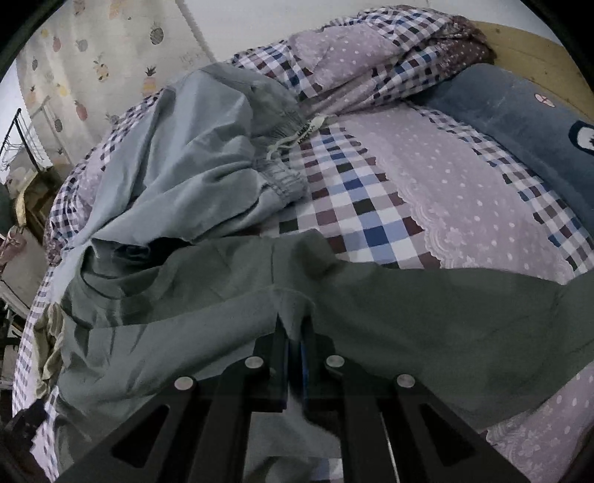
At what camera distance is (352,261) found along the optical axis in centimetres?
23.3

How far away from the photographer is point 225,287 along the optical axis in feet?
0.729

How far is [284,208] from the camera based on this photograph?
0.311 meters

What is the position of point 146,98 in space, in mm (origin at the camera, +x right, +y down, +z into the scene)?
(-506, -549, 520)

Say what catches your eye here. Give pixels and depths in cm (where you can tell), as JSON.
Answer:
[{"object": "dark grey-green garment", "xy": [408, 315], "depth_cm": 17.6}, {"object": "blue pillow", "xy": [520, 123]}]

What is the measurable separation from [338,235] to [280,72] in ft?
1.457

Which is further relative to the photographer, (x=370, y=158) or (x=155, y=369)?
(x=370, y=158)

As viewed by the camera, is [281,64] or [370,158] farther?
[281,64]

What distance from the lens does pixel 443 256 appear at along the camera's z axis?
0.205 meters

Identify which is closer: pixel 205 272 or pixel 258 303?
pixel 258 303

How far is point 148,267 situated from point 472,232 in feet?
1.284

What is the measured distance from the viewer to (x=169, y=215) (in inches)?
8.84

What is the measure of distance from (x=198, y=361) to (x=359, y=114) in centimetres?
60.1

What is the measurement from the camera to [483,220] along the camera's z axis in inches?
8.46

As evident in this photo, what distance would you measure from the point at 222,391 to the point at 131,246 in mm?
251

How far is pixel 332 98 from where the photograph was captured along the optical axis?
45.3 centimetres

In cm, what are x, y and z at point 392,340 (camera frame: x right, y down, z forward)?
(8.1, 6.7, 16.6)

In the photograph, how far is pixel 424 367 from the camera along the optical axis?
0.472ft
